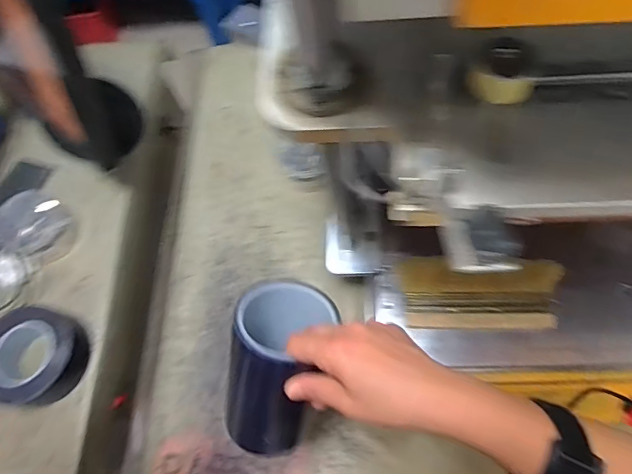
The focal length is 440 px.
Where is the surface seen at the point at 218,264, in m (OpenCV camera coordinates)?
(-0.150, 0.043, 0.694)

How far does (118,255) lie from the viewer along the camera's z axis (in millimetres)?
727

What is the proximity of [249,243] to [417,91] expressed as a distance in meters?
0.469

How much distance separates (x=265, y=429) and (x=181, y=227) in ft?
1.337

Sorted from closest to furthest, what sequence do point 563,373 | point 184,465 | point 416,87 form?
1. point 416,87
2. point 563,373
3. point 184,465

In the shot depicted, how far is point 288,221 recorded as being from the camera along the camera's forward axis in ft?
2.335

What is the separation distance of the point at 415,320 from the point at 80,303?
50.6cm

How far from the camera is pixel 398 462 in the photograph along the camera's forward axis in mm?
561

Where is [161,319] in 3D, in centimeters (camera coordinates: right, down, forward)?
(-23.2, 12.5, 68.2)

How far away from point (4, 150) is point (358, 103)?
0.781 m

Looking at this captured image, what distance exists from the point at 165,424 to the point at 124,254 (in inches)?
10.93

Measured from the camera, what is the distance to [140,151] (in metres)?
0.808

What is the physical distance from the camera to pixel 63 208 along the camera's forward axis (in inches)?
27.94

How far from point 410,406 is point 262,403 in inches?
6.44

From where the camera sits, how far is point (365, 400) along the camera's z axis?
290 millimetres

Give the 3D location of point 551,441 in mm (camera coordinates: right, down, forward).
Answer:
(154, 134, 275)

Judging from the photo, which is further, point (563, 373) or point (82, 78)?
point (82, 78)

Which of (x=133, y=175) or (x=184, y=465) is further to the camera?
(x=133, y=175)

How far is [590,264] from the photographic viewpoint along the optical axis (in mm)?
550

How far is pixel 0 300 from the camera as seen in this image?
2.311 feet

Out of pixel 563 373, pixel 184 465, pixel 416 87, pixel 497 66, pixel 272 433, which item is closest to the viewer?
pixel 497 66

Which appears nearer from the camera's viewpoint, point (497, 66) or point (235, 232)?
point (497, 66)

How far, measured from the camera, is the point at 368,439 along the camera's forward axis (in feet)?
1.888
